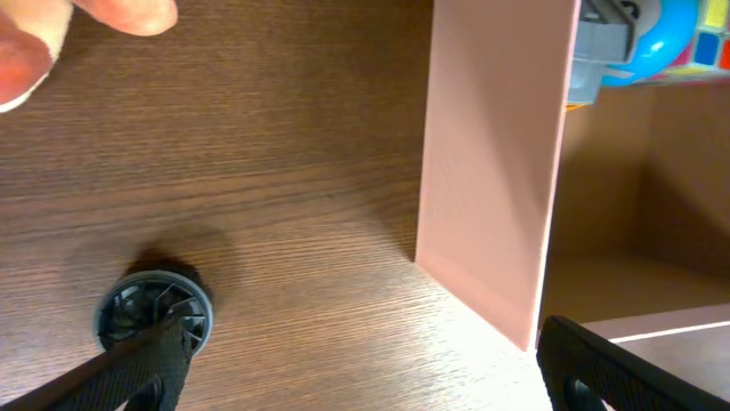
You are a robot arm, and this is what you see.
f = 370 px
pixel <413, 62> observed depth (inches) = 8.5
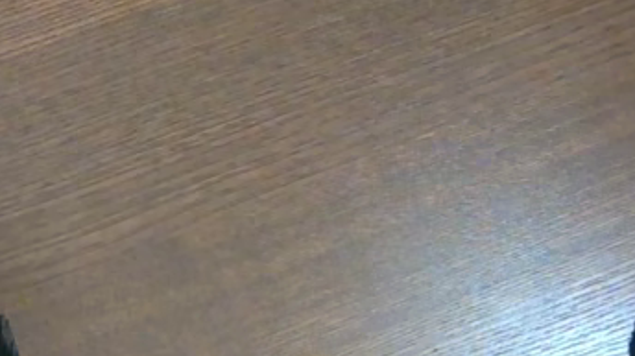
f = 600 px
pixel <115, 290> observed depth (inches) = 11.3
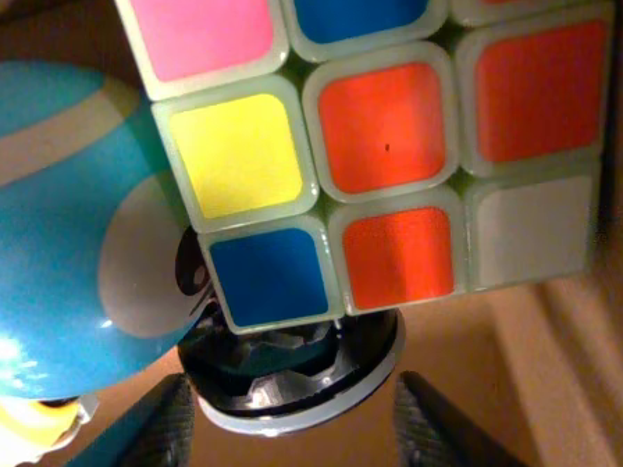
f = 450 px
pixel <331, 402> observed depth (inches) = 3.9
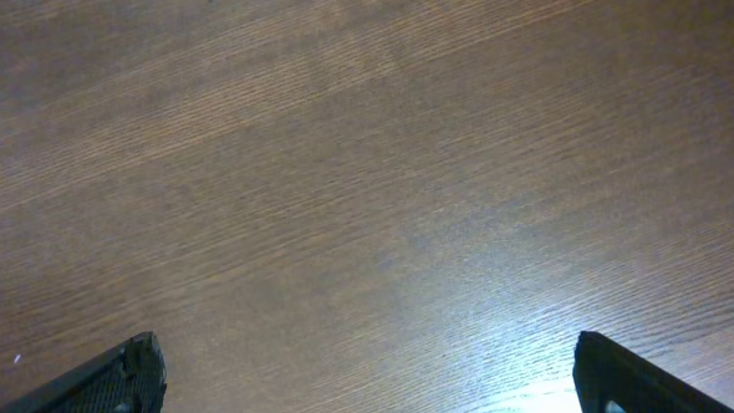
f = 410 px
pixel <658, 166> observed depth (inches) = 12.3
